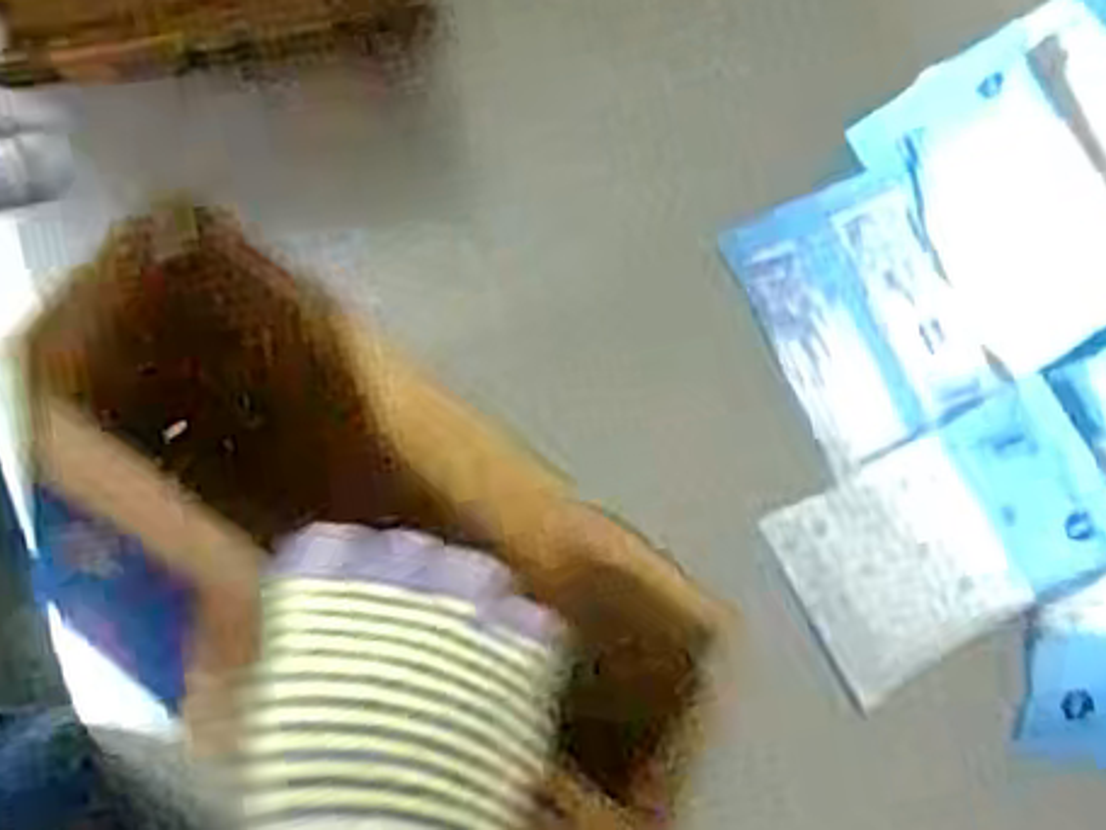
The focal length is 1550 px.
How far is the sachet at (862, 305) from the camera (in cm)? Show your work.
Edges: (801, 196), (918, 434)
Physical size ~ 11.3 cm
Size in the image = sqrt((918 - 801)**2 + (434 - 196)**2) = 265 px
Depth = focal length * physical size / size in the image = 1550 * 11.3 / 265 = 66.1 cm
